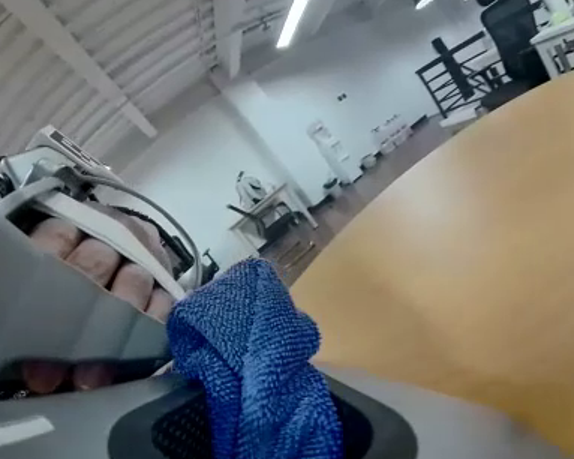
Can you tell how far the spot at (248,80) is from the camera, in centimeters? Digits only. 338.3
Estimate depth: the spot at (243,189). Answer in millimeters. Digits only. 3030
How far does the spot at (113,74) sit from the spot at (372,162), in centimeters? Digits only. 407.3
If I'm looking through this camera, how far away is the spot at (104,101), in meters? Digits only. 2.125
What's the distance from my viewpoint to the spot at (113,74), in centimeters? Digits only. 183.1
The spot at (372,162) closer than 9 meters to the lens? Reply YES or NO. YES
